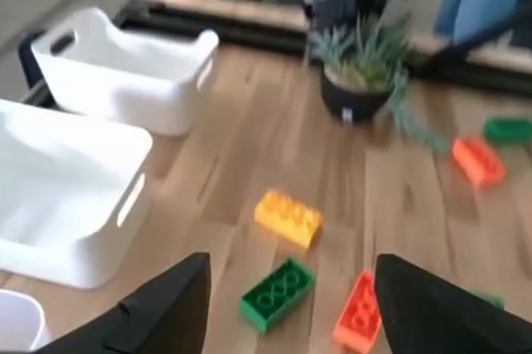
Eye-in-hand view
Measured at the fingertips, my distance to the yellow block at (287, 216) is 30.6cm.
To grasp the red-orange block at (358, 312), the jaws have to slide right.
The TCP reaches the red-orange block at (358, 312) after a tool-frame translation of 7.0cm right, 15.0cm down and 19.9cm forward.
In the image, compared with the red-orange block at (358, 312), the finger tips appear higher.
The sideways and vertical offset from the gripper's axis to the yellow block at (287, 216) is 1.3cm right and 9.8cm down.
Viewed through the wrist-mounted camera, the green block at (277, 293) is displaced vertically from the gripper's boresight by 14.0cm down.
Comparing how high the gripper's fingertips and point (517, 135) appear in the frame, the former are lower.
